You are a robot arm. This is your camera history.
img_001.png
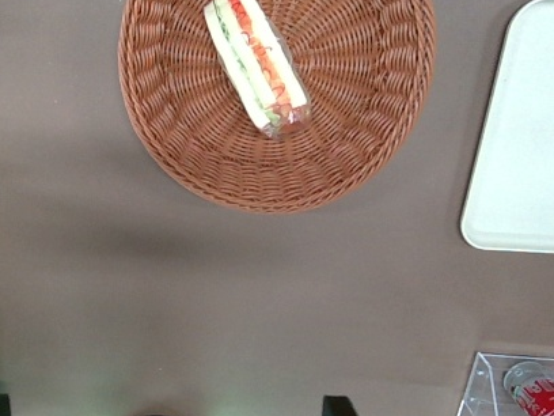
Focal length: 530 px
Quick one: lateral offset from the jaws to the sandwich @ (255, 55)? Right by 53 mm.
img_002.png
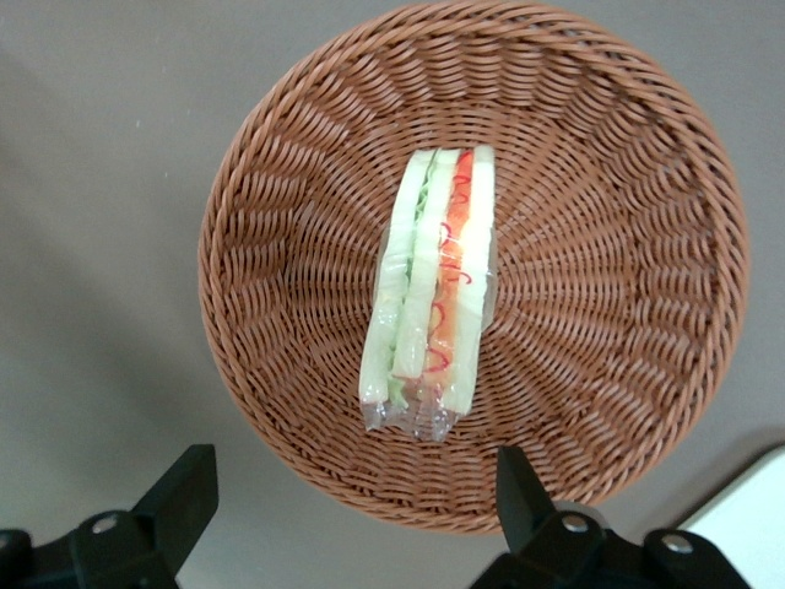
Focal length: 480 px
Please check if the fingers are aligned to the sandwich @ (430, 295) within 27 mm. No.
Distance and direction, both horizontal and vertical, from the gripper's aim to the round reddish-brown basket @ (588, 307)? Right by 130 mm, then up by 27 mm.
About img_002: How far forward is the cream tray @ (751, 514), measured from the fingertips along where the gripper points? About 140 mm.
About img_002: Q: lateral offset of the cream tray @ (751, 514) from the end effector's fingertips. Right by 255 mm.
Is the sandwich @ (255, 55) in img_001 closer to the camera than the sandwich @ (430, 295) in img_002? No.
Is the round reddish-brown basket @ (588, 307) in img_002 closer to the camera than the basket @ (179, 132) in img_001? Yes.
